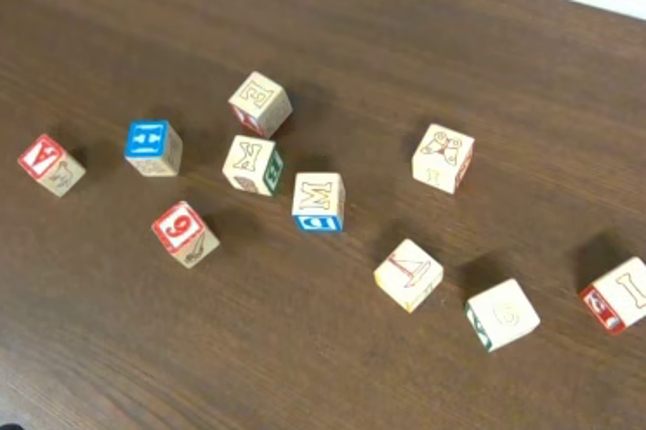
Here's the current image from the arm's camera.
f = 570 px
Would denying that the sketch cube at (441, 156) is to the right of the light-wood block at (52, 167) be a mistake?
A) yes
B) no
A
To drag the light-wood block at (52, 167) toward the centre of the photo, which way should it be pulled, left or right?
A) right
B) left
A
